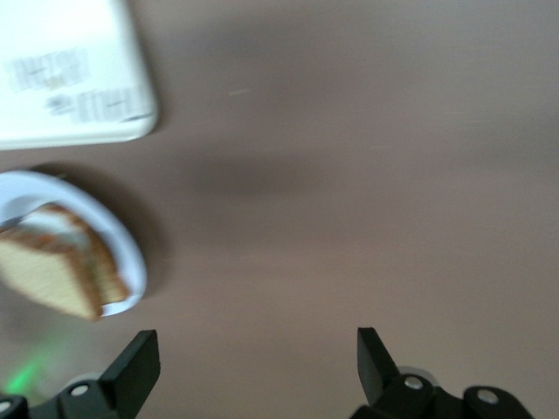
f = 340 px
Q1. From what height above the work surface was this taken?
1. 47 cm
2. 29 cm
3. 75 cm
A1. 2

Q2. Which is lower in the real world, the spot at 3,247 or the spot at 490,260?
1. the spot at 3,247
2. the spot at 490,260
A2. 2

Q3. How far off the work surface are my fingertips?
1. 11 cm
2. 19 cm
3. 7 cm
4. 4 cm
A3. 2

